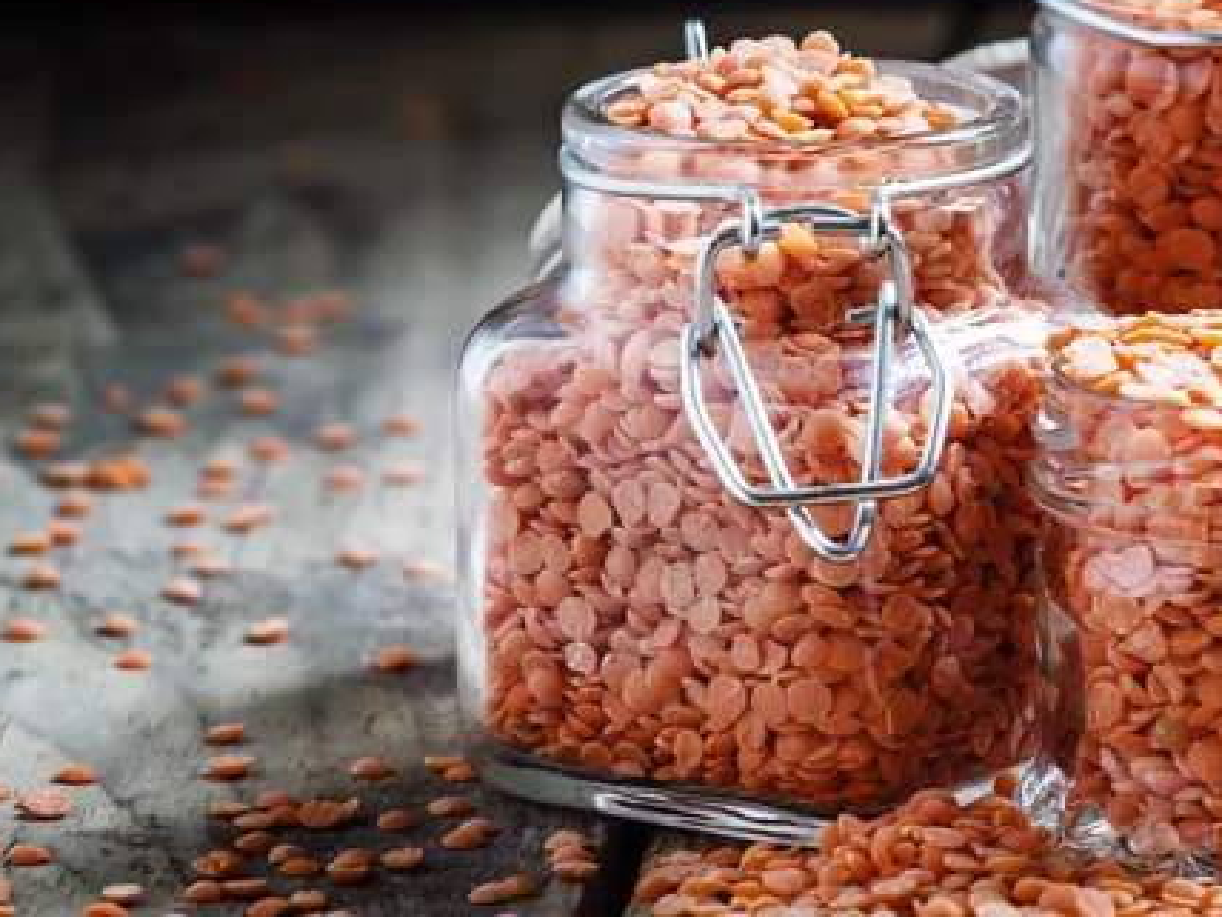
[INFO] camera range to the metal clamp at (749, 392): 47.5 cm.
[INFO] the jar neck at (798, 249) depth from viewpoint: 48.4 cm.
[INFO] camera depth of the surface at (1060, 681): 48.6 cm.
